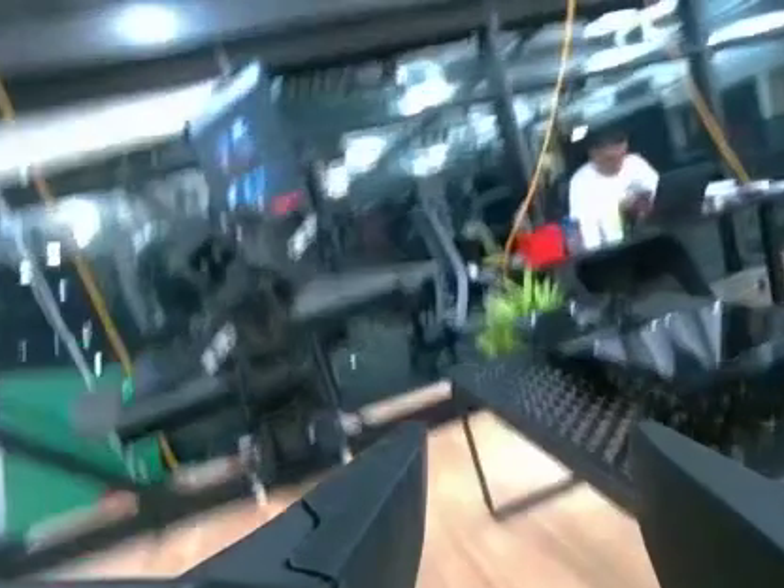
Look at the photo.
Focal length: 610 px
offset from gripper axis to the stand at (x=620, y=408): 66 mm to the right and 96 mm down
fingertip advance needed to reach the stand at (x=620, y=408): 203 mm
